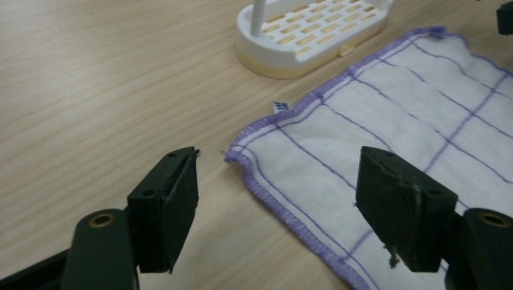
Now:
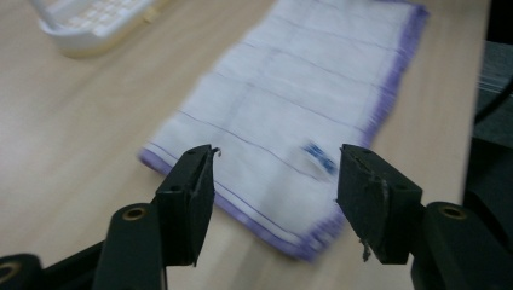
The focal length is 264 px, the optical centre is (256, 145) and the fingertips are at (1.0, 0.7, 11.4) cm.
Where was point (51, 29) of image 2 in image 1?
[250, 33]
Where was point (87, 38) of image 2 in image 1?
[286, 57]
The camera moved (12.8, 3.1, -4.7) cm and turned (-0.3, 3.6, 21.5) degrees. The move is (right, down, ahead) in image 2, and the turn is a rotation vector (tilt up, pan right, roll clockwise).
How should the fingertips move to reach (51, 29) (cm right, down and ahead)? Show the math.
Match in image 1: (250, 33)
Lens distortion: small
Corrected for the turn = (250, 33) rotated by (0.3, -3.6, -21.5) degrees = (192, 44)
Shift in x = 192 - 51 = 141 px
Pixels from centre = 192 - 256 = -64 px
Depth = (focal length × move right - pixels from centre × move ahead) / shift = (264 × 12.8 - (-64) × (-4.7)) / 141 = (3379.2 - 300.8) / 141 = 3078.4 / 141 = 21.8 cm
Right of the camera ≈ -17.2 cm
Down from the camera ≈ -9.7 cm
From the fingertips = (right, down, depth) - fingertips = (-17.2, -9.7, 21.8) - (1.0, 0.7, 11.4) = (-18.2, -10.4, 10.4) cm
Between the fingers? no
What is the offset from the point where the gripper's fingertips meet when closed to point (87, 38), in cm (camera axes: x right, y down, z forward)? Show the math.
Match in image 1: (286, 57)
Lens distortion: small
Corrected for the turn = (286, 57) rotated by (0.3, -3.6, -21.5) degrees = (235, 54)
Shift in x = 235 - 87 = 148 px
Pixels from centre = 235 - 256 = -21 px
Depth = (focal length × move right - pixels from centre × move ahead) / shift = (264 × 12.8 - (-21) × (-4.7)) / 148 = (3379.2 - 98.7) / 148 = 3280.5 / 148 = 22.2 cm
Right of the camera ≈ -14.4 cm
Down from the camera ≈ -9.2 cm
From the fingertips = (right, down, depth) - fingertips = (-14.4, -9.2, 22.2) - (1.0, 0.7, 11.4) = (-15.4, -9.9, 10.8) cm
Between the fingers? no
